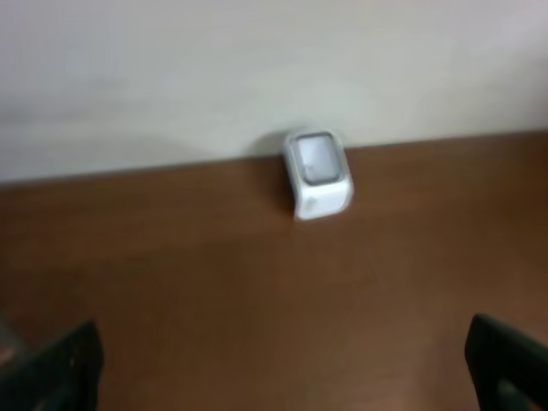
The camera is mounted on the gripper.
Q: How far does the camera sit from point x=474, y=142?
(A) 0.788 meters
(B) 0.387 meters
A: A
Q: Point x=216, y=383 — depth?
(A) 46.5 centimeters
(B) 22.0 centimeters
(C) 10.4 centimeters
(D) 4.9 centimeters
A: A
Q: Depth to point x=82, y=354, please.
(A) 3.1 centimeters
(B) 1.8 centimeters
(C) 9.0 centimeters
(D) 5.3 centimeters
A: C
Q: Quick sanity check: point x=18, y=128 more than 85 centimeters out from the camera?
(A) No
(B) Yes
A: A
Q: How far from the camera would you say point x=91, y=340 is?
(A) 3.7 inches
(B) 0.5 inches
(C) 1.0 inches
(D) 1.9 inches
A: A
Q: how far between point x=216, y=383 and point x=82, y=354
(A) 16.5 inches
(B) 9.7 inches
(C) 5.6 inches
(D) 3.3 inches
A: A
